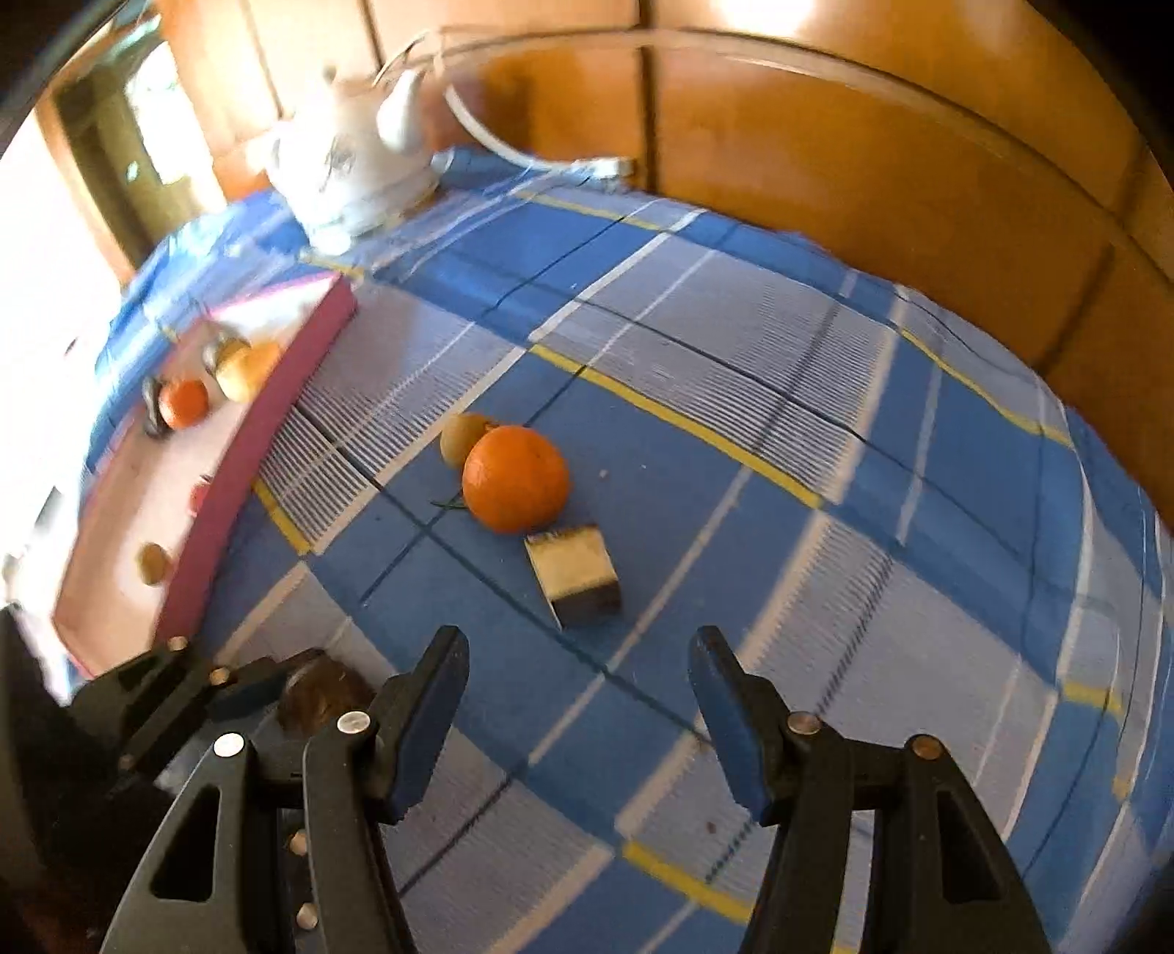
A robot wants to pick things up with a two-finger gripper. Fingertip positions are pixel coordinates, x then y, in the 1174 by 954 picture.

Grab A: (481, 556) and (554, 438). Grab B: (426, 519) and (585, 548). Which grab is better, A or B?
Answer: A

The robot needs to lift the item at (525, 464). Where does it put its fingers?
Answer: [[448, 525], [593, 468]]

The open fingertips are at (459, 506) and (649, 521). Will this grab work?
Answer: No

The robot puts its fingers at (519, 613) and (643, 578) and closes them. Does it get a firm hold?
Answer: Yes

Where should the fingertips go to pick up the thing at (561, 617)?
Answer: [[517, 607], [639, 566]]

